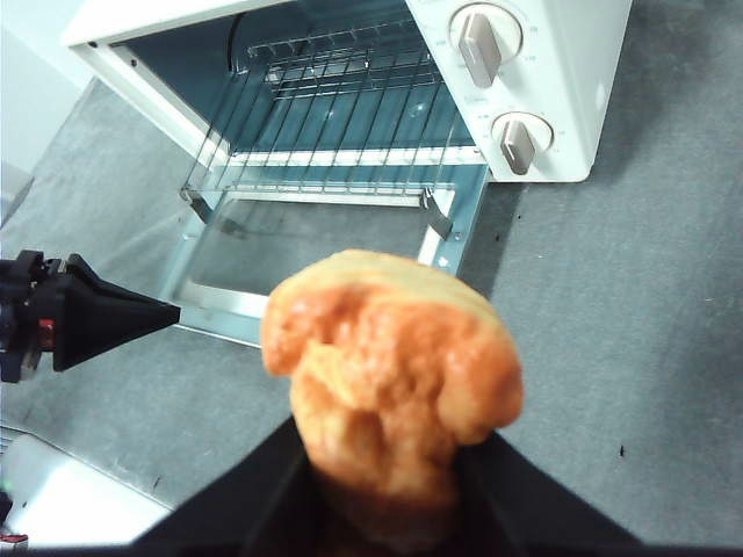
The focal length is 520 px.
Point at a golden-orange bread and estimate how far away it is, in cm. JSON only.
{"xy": [389, 371], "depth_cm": 8.2}
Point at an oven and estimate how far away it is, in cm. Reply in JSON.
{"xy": [557, 70], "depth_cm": 26.5}
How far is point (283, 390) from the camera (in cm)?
41.4
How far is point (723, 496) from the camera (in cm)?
25.9
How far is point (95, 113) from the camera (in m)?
0.819
